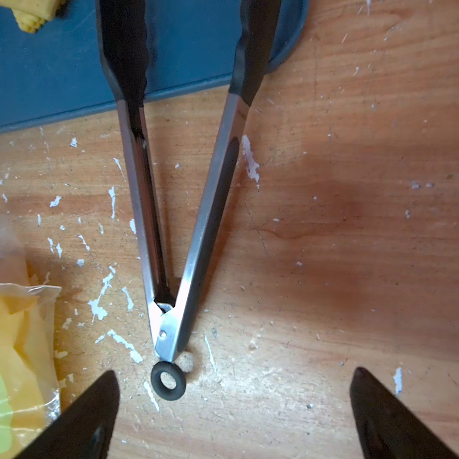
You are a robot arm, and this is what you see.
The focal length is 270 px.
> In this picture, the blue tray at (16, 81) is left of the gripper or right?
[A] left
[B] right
[A] left
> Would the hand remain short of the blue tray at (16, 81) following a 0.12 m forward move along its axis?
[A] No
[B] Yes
[B] Yes
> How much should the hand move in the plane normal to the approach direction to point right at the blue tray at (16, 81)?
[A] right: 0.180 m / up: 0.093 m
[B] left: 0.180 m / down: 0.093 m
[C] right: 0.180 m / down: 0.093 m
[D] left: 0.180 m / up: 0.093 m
[D] left: 0.180 m / up: 0.093 m
